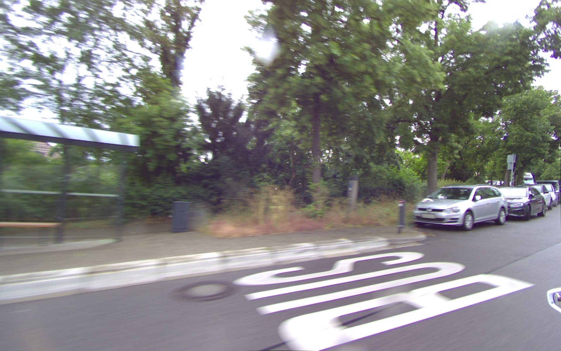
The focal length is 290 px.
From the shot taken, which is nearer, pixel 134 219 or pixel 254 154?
pixel 134 219

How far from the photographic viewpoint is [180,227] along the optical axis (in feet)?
27.6

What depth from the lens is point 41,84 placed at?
8.84m

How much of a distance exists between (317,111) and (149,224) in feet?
21.7

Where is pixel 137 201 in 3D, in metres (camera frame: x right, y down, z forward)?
(-4.97, 0.79, 9.85)

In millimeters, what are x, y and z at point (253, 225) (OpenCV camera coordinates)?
(-808, 1262, 7875)

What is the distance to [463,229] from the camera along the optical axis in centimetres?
901

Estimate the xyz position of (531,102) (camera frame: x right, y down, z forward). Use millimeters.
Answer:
(19447, -5638, 22439)

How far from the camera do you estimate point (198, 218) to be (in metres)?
10.5

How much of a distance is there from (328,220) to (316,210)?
1.64 feet

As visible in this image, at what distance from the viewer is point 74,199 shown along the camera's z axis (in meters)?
9.92

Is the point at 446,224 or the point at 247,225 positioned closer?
the point at 247,225

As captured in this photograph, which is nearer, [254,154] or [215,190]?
[215,190]

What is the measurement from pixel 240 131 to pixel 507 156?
21870mm

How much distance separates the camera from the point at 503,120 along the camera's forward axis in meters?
25.0

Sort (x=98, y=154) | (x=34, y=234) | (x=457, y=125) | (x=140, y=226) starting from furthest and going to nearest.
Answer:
(x=457, y=125), (x=98, y=154), (x=140, y=226), (x=34, y=234)

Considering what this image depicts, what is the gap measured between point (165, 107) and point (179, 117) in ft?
2.05

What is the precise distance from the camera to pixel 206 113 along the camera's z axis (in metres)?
11.3

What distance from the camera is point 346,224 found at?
879 centimetres

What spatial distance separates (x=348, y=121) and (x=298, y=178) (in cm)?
671

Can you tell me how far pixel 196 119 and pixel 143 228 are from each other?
13.9 feet

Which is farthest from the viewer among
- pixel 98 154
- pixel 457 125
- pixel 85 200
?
pixel 457 125

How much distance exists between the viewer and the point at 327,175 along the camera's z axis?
16773 mm
